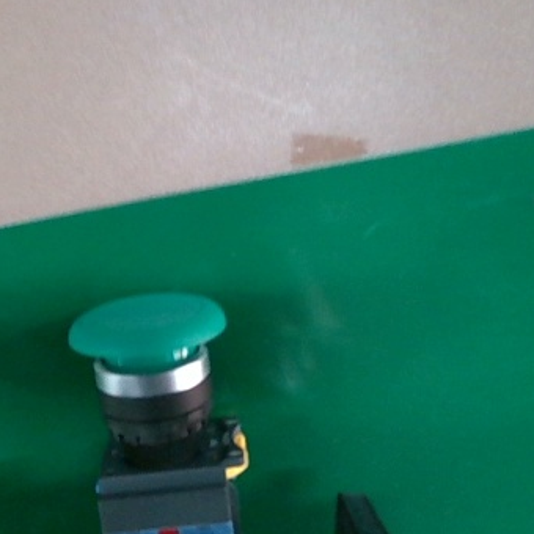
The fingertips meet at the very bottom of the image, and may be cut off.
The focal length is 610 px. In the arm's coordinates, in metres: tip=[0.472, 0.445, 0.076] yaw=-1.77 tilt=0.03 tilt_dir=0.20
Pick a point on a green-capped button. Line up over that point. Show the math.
Green-capped button: pixel (142, 333)
Going straight down, the gripper lands at: (163, 509)
Error right in the image ~ -0.004 m
Error up in the image ~ 0.050 m
Image right, in the arm's axes = (cos(yaw), sin(yaw)) = (cos(-1.77), sin(-1.77)) = (-0.198, -0.980)
Image up, in the arm's axes = (-sin(yaw), cos(yaw)) = (0.980, -0.198)
Move = error right * image right + error up * image up = -0.004 * (-0.198, -0.980) + 0.050 * (0.980, -0.198) = (0.050, -0.006) m
New position = tip + move = (0.472, 0.445) + (0.050, -0.006) = (0.522, 0.439) m
Length of the move = sqrt(0.050**2 + (-0.006)**2) = 0.050 m
Already lined up (within 0.02 m)? 0.050 >= 0.02, so no
